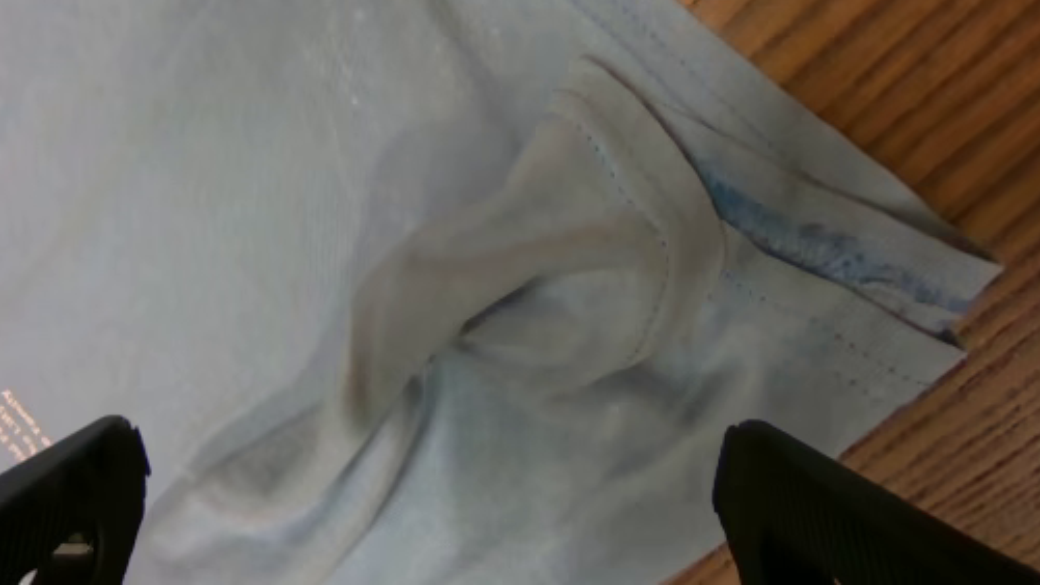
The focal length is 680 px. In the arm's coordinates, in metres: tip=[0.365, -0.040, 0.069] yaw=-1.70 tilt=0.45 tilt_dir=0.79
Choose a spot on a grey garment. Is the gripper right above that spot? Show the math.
Grey garment: pixel (198, 54)
Where the gripper would land: (543, 305)
Offset right in the picture ≈ -0.104 m
Offset up in the picture ≈ 0.062 m
Picture right, in the arm's axes = (cos(yaw), sin(yaw)) = (cos(-1.70), sin(-1.70)) = (-0.129, -0.992)
Picture up, in the arm's axes = (-sin(yaw), cos(yaw)) = (0.992, -0.129)
Move = offset right × picture right + offset up × picture up = -0.104 × (-0.129, -0.992) + 0.062 × (0.992, -0.129) = (0.075, 0.095) m
Target = tip + move = (0.365, -0.040) + (0.075, 0.095) = (0.440, 0.055) m
Distance to move = √(0.075² + 0.095²) = 0.121 m
Lined up (within 0.02 m)? 0.121 ≥ 0.02, so no
